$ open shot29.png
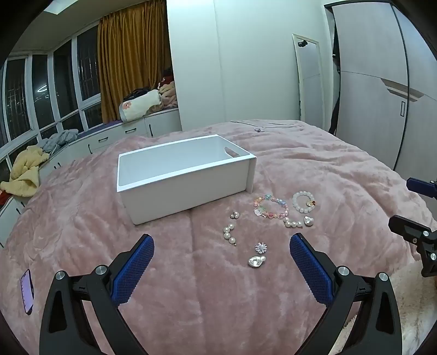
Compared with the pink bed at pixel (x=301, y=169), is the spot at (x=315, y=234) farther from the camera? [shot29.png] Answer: No
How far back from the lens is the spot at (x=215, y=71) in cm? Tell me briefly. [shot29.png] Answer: The depth is 111 centimeters.
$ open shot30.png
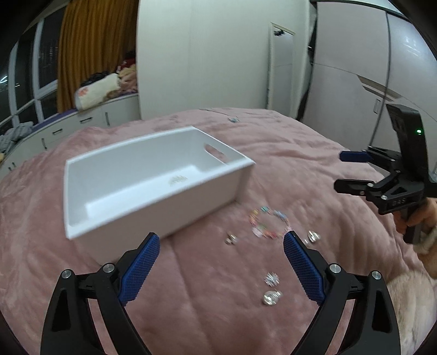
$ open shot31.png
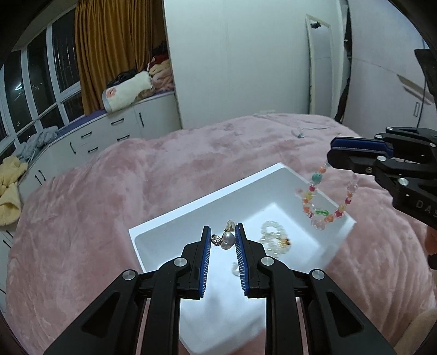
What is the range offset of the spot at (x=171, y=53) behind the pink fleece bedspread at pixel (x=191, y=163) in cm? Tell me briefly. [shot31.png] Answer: Roughly 29 centimeters farther from the camera.
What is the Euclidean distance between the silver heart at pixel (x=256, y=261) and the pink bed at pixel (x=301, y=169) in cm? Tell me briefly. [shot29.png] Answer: Looks like 32 centimeters.
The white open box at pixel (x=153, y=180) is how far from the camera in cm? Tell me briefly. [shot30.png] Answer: The white open box at pixel (x=153, y=180) sits about 35 centimeters away.
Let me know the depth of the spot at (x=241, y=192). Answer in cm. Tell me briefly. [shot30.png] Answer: Approximately 32 centimeters.
